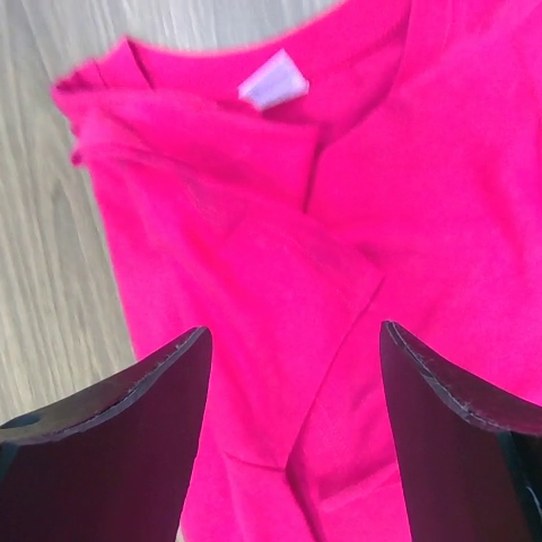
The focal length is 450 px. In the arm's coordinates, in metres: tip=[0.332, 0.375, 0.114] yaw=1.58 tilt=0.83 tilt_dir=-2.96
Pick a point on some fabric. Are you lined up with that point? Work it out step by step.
Fabric: pixel (454, 189)
Where the gripper would land if it went straight down: (325, 304)
Offset right in the image ≈ 0.061 m
Offset up in the image ≈ 0.054 m
Image right, in the arm's axes = (cos(yaw), sin(yaw)) = (cos(1.58), sin(1.58)) = (-0.009, 1.000)
Image up, in the arm's axes = (-sin(yaw), cos(yaw)) = (-1.000, -0.009)
Move = offset right × image right + offset up × image up = 0.061 × (-0.009, 1.000) + 0.054 × (-1.000, -0.009) = (-0.055, 0.061) m
Goal = tip + move = (0.332, 0.375) + (-0.055, 0.061) = (0.277, 0.436) m
Length of the move = √((-0.055)² + 0.061²) = 0.082 m
Lined up (within 0.02 m)? 0.082 ≥ 0.02, so no
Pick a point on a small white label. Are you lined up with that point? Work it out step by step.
Small white label: pixel (278, 81)
Where the gripper would land if it went straight down: (325, 304)
Offset right in the image ≈ -0.018 m
Offset up in the image ≈ 0.103 m
Image right, in the arm's axes = (cos(yaw), sin(yaw)) = (cos(1.58), sin(1.58)) = (-0.009, 1.000)
Image up, in the arm's axes = (-sin(yaw), cos(yaw)) = (-1.000, -0.009)
Move = offset right × image right + offset up × image up = -0.018 × (-0.009, 1.000) + 0.103 × (-1.000, -0.009) = (-0.103, -0.019) m
Goal = tip + move = (0.332, 0.375) + (-0.103, -0.019) = (0.229, 0.356) m
Length of the move = √((-0.103)² + (-0.019)²) = 0.105 m
Lined up (within 0.02 m)? 0.105 ≥ 0.02, so no
